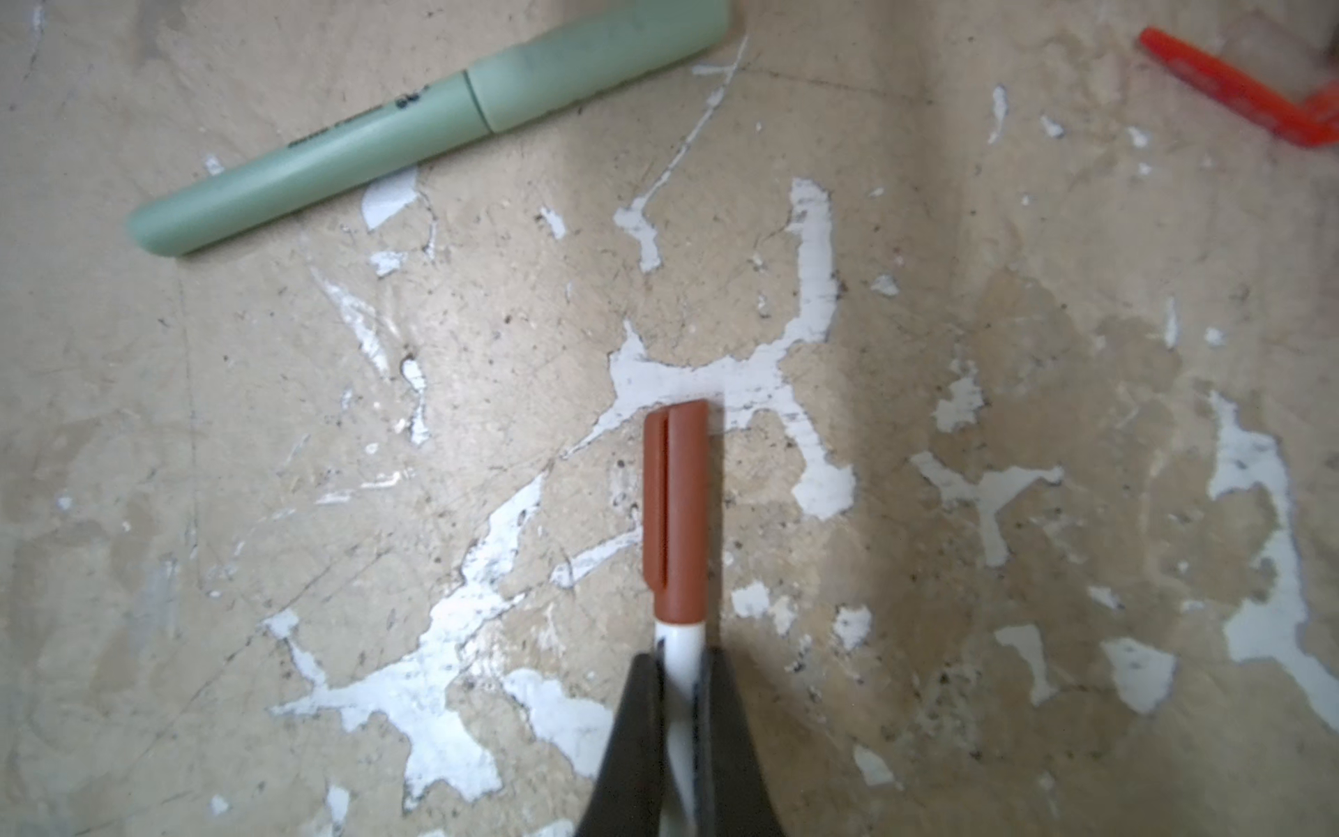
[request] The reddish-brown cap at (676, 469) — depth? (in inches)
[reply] 3.6 in
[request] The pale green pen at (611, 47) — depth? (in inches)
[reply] 4.0 in
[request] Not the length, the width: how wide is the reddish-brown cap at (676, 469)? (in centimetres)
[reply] 1.2 cm
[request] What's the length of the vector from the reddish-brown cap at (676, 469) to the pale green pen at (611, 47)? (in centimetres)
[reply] 8.6 cm
